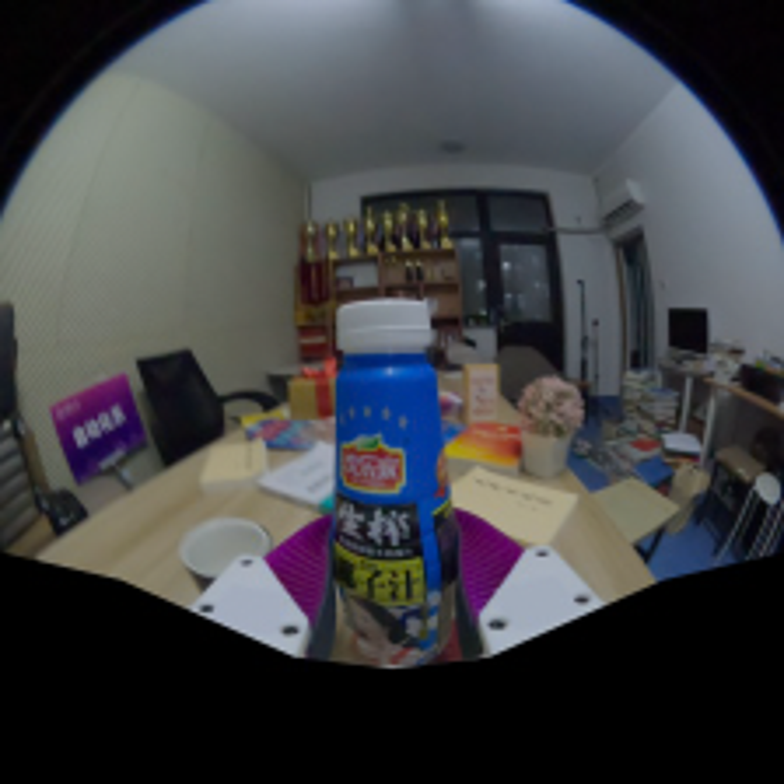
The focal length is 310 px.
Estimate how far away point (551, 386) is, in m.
0.439
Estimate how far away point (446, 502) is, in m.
0.103
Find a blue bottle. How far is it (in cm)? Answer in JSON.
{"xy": [393, 519], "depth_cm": 9.4}
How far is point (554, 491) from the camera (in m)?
0.362
